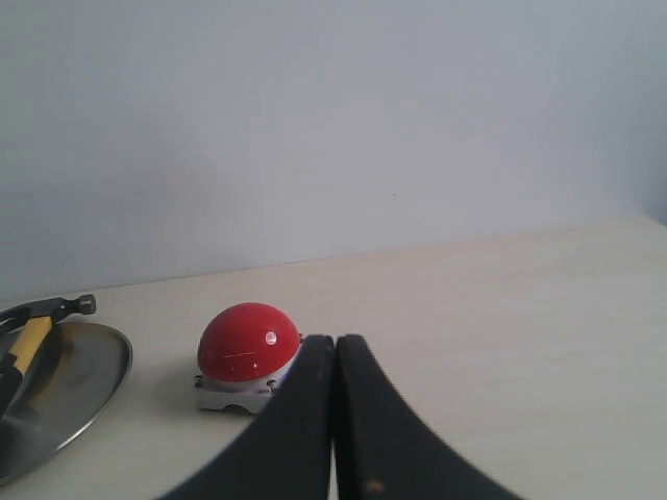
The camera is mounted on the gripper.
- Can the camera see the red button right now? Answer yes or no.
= yes
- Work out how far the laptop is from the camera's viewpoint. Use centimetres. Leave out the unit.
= laptop not found
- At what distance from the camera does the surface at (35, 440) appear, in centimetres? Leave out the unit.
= 44.7
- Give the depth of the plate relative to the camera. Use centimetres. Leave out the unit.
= 50.0
